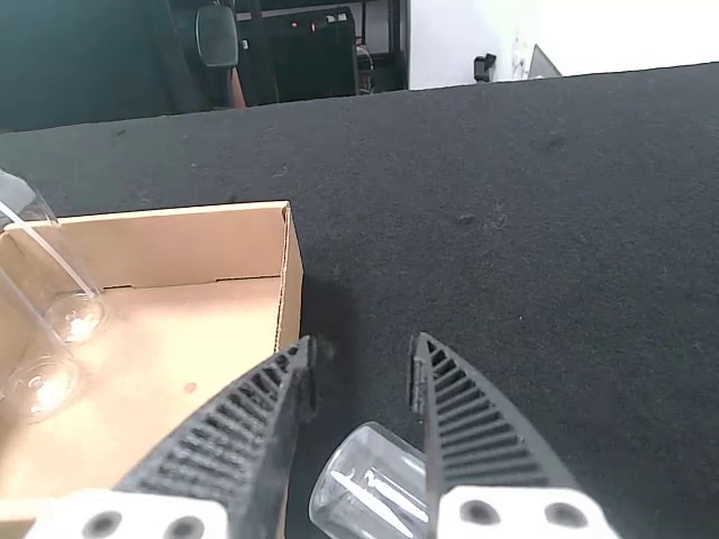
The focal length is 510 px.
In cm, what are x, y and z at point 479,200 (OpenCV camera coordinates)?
(8.0, -4.0, 32.3)

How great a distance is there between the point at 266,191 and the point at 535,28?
1.139 metres

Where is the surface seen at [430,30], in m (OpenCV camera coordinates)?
(0.251, -0.744, 1.633)

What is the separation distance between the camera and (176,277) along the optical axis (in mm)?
291

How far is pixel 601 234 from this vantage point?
292mm

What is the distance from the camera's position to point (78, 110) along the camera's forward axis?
684 mm

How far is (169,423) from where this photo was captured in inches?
9.20

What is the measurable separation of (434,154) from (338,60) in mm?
1363

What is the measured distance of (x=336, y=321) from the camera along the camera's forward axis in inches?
10.50

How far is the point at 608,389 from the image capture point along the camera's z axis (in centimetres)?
22.6

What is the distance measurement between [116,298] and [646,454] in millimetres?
273

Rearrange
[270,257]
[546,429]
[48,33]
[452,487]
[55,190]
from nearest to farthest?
[452,487]
[546,429]
[270,257]
[55,190]
[48,33]

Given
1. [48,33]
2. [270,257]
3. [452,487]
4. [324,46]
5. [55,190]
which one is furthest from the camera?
[324,46]

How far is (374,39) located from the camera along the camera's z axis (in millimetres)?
1832

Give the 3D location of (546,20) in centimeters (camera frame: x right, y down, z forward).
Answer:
(44.2, -55.3, 116.4)

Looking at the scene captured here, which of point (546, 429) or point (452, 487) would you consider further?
point (546, 429)

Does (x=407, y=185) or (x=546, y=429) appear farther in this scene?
(x=407, y=185)

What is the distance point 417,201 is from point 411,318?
0.096m

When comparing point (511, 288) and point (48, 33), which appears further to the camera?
point (48, 33)

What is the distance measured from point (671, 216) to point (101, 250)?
1.051 feet

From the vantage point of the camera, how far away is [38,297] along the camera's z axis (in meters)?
0.262

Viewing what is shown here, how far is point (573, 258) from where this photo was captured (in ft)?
0.921

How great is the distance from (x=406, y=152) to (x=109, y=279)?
213mm
